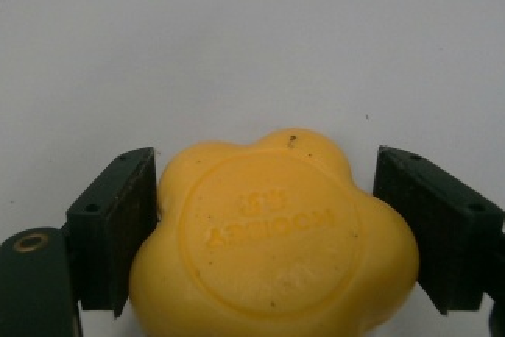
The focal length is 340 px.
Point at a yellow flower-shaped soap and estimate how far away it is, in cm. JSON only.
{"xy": [278, 253], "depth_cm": 7.0}
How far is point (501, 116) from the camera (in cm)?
12.6
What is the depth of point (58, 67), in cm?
14.4
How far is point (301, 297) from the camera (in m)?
0.066
